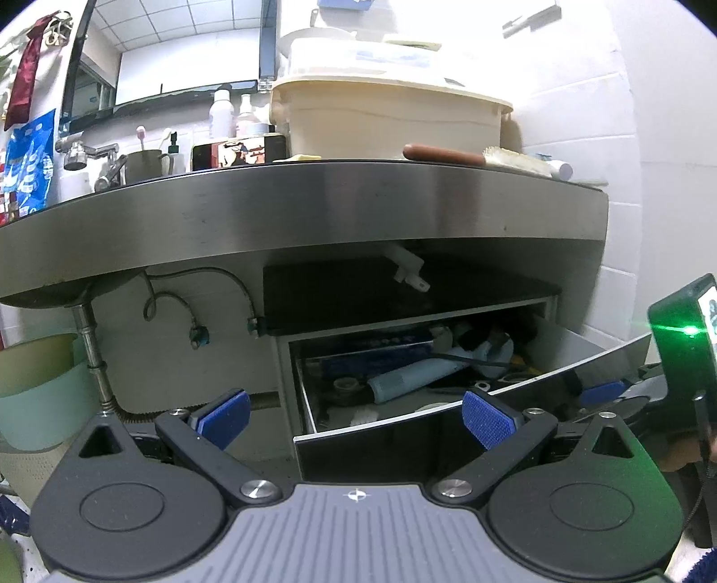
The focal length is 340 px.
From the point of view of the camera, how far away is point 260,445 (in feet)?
2.983

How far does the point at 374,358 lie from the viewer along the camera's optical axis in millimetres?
514

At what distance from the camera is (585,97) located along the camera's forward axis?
0.348 m

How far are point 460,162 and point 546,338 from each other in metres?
0.325

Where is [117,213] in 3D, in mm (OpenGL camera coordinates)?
(-207, 85, -222)

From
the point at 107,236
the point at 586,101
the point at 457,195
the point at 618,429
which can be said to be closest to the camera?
the point at 618,429

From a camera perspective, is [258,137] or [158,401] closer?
[258,137]

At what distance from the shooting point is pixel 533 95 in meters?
0.451

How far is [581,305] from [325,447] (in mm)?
470

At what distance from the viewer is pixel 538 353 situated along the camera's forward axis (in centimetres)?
50.8

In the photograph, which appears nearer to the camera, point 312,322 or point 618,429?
point 618,429

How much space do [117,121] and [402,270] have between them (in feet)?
2.543

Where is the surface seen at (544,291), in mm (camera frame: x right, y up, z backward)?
(296, 34, -475)

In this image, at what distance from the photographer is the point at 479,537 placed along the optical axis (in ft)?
0.154

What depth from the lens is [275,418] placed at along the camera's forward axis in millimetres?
896

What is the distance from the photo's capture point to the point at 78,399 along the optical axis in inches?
18.02

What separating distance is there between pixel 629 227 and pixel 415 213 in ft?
1.087

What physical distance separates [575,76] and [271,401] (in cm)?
87.2

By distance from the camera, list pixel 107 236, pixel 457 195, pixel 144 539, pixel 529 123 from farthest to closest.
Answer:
1. pixel 529 123
2. pixel 457 195
3. pixel 107 236
4. pixel 144 539

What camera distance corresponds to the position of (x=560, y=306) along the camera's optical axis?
0.504 meters

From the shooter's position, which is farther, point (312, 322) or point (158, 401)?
point (158, 401)

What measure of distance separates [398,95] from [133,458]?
1.767 feet

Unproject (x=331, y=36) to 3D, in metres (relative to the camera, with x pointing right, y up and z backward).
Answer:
(-0.056, 0.564, -0.507)
